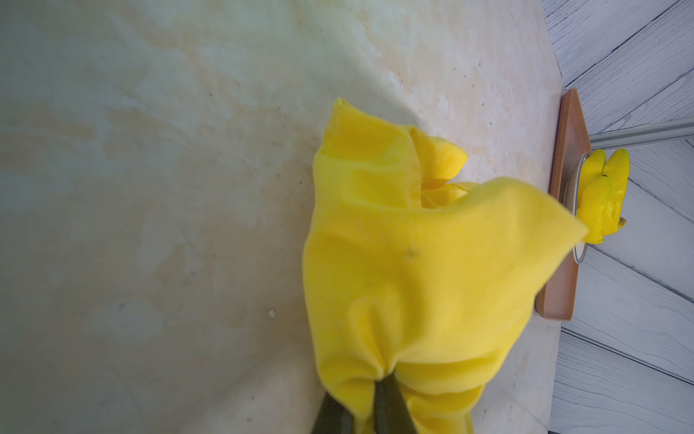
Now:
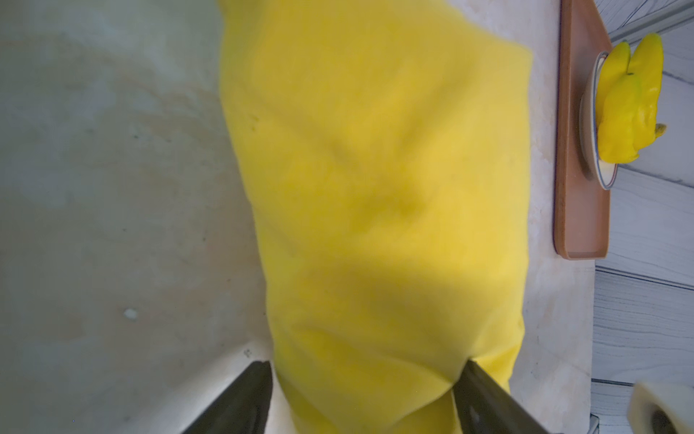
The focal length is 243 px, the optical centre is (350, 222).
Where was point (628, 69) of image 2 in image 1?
[603, 172]
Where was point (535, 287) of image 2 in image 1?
[518, 338]
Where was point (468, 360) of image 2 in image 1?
moved
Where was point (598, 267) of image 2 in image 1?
[563, 328]
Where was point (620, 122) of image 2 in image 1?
[593, 211]
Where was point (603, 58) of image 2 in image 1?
[585, 157]
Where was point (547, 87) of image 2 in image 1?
[544, 173]
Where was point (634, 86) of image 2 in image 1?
[607, 186]
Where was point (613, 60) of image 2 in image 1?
[593, 162]
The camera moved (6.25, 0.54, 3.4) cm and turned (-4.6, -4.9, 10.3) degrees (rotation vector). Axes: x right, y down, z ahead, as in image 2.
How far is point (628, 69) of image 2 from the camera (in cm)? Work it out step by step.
Match in image 1: (603, 172)
Lens distortion: small, but non-square pixels can throw off triangulation
Depth ≈ 33.7 cm
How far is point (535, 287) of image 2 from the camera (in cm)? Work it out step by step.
Match in image 1: (518, 338)
Lens distortion: small
Without the rotation = (518, 338) rotated by (4.6, 4.9, -10.3) degrees = (562, 288)
Parallax in x = 562 - 535 = 27 px
Pixels from centre = 562 - 350 = 212 px
Depth = (focal length · move right - pixels from centre · move ahead) / parallax = (243 · 6.25 - 212 · 3.4) / 27 = (1518.75 - 720.8) / 27 = 797.95 / 27 = 29.6 cm
